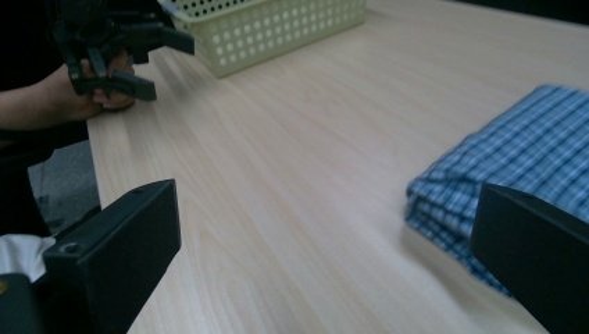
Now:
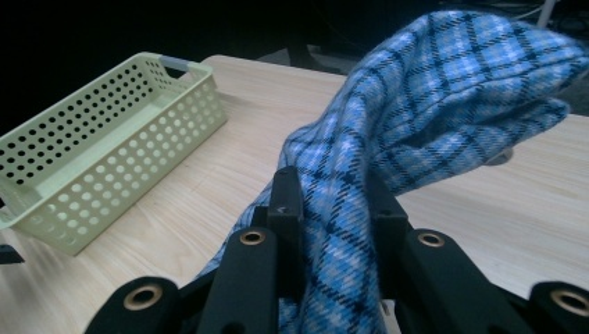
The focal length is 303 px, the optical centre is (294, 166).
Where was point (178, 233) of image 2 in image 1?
[310, 79]
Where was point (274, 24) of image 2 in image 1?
out of view
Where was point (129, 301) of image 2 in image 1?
on the gripper
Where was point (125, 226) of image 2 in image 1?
[263, 69]
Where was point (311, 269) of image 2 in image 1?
out of view
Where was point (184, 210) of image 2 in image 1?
[316, 68]
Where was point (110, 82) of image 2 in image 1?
out of view
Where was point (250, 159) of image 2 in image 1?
[383, 47]
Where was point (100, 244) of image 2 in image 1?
[241, 76]
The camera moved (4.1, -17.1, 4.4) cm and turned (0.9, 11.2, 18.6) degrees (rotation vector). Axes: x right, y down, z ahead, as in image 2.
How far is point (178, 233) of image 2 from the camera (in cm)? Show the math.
Same point in image 1: (310, 79)
Lens distortion: small
Without the rotation = (310, 79) rotated by (-0.9, -11.2, -18.6) degrees = (223, 92)
Shift in y = 92 - 233 = -141 px
Pixels from centre = 92 - 166 = -74 px
Depth = (focal length × move down - pixels from centre × move ahead) / shift = (303 × (-17.1) - (-74) × 4.4) / (-141) = (-5181.3 - (-325.6)) / (-141) = -4855.7 / (-141) = 34.4 cm
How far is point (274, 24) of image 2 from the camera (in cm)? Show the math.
Same point in image 1: out of view, so can't triangulate
Estimated depth ≈ 143.3 cm
